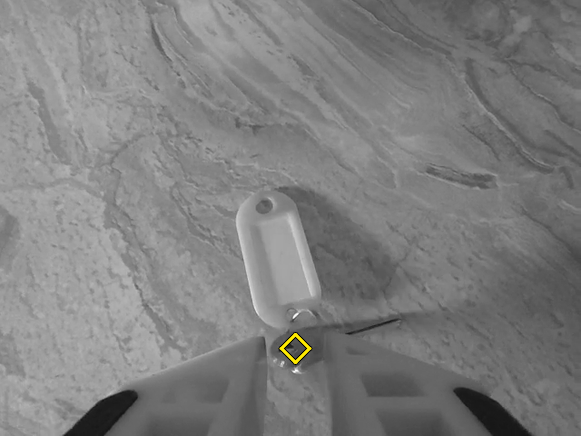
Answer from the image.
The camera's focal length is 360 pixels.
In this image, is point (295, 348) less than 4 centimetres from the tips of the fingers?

Yes

